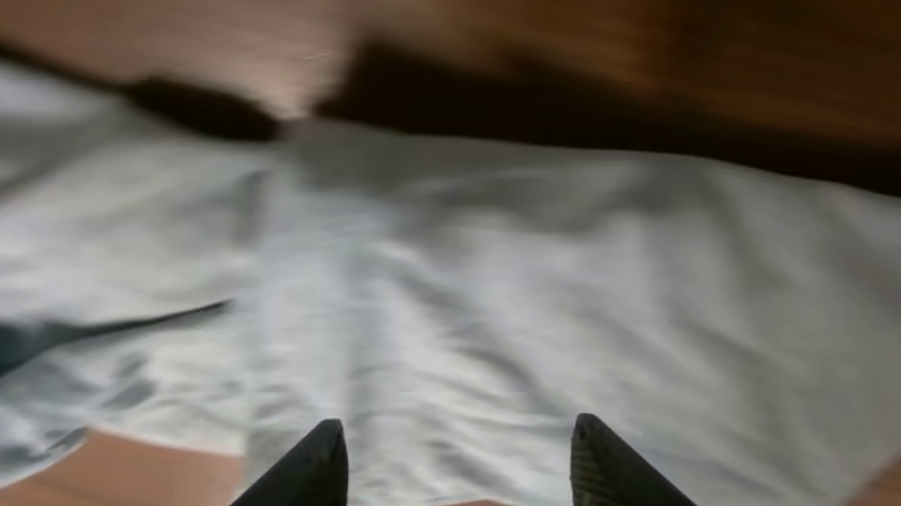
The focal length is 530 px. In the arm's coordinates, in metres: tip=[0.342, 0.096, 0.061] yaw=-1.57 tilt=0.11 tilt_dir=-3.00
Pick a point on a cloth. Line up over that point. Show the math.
Cloth: at (448, 292)
Going straight down, the gripper lands at: (453, 302)
Offset right in the image ~ -0.001 m
Offset up in the image ~ 0.003 m
Image right, in the arm's axes = (cos(yaw), sin(yaw)) = (cos(-1.57), sin(-1.57)) = (0.001, -1.000)
Image up, in the arm's axes = (-sin(yaw), cos(yaw)) = (1.000, 0.001)
Move = offset right * image right + offset up * image up = -0.001 * (0.001, -1.000) + 0.003 * (1.000, 0.001) = (0.003, 0.001) m
Target = tip + move = (0.342, 0.096) + (0.003, 0.001) = (0.345, 0.097) m
Length of the move = sqrt(0.003**2 + 0.001**2) = 0.003 m
Already lined up (within 0.02 m)? 0.003 < 0.02, so yes
